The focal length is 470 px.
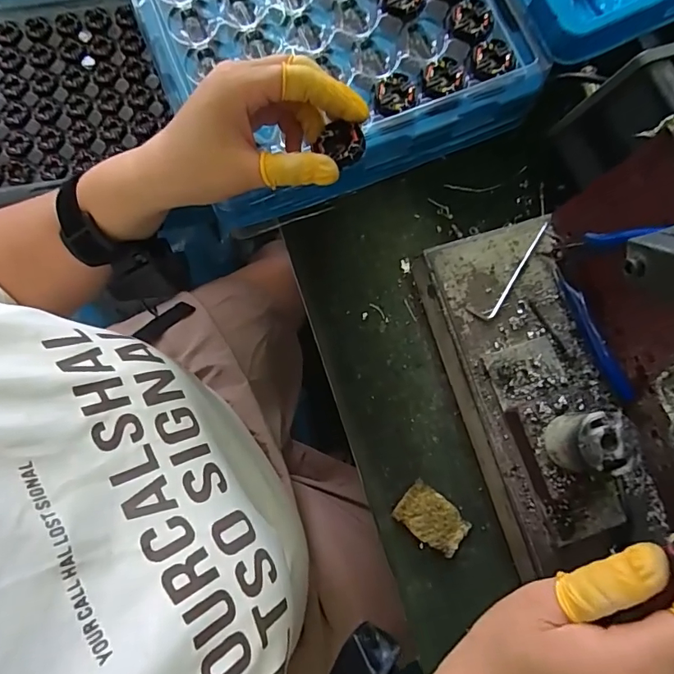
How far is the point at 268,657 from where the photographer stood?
25.0 cm

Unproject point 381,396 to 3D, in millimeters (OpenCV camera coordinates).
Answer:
(35, 47, 378)

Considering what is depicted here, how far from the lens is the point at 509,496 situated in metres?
0.327

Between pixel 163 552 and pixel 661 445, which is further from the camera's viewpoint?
pixel 661 445

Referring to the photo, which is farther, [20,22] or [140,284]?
[20,22]

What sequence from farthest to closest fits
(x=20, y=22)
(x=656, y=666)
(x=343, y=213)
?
(x=20, y=22), (x=343, y=213), (x=656, y=666)

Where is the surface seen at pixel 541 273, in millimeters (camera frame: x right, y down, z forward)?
(149, -46, 352)

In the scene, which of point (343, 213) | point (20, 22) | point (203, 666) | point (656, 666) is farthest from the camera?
point (20, 22)

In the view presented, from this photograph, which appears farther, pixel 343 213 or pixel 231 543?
pixel 343 213

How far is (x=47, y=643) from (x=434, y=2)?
0.467 meters

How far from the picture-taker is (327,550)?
519mm

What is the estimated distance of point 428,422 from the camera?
1.232 feet

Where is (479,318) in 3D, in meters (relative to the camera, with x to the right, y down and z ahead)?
(0.102, -0.013, 0.342)

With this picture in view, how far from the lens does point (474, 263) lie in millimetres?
351

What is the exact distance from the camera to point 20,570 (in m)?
0.189

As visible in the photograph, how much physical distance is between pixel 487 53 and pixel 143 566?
411 millimetres

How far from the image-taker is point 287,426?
633mm

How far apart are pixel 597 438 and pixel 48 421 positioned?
28.8 cm

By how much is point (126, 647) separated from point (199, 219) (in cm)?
57.7

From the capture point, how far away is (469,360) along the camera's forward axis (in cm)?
33.7

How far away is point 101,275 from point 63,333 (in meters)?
0.102

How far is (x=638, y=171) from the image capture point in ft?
0.958

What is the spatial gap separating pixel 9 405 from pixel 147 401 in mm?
75
